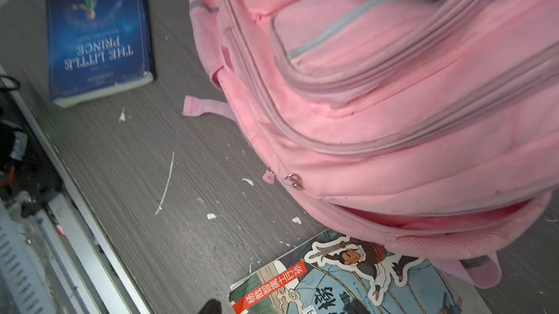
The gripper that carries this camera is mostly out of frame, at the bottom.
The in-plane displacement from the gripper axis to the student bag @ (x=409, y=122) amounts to 8 centimetres to the right and 6 centimetres up.
